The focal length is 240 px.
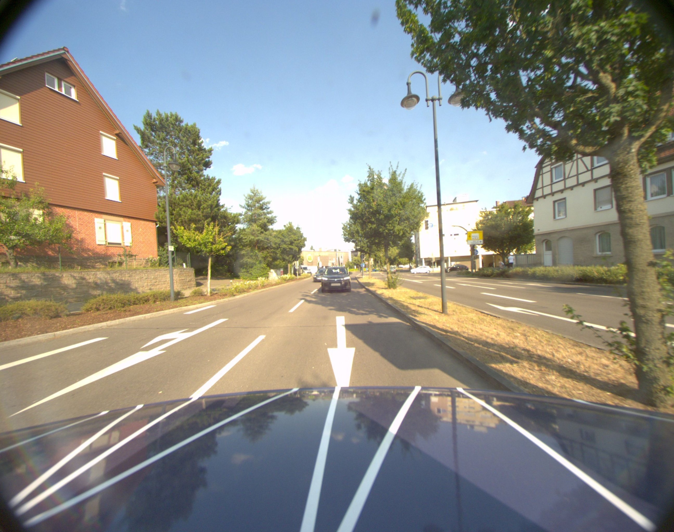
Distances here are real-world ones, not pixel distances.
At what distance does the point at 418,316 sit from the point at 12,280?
1652 centimetres

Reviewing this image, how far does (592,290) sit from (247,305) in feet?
58.9

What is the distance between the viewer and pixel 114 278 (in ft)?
44.3

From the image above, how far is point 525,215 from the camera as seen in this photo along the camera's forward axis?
28.4 m

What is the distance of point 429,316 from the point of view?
7.17m

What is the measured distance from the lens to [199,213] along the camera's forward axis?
756 inches

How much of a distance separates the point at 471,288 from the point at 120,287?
848 inches

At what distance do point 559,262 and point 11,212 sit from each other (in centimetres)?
3393

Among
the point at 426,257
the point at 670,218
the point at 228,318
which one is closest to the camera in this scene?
the point at 228,318

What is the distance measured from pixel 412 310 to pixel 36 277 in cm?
1645

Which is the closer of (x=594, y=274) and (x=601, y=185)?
(x=594, y=274)

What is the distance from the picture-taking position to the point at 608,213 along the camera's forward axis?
15533 mm

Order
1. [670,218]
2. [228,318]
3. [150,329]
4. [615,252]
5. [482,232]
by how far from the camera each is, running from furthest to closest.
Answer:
1. [482,232]
2. [615,252]
3. [670,218]
4. [228,318]
5. [150,329]

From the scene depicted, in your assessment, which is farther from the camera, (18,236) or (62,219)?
(62,219)

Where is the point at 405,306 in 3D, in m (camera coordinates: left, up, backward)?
(-2.48, -1.41, -8.70)

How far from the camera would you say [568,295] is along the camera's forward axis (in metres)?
11.3

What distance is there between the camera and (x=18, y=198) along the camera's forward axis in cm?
1212

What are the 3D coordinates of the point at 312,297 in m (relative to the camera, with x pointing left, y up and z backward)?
(1.48, -1.63, -13.65)

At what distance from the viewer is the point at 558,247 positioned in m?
19.3

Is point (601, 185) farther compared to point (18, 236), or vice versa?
point (601, 185)

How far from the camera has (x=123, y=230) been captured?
659 inches

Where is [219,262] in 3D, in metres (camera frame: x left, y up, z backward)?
(16.65, 0.84, -33.29)

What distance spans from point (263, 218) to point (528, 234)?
31.0m
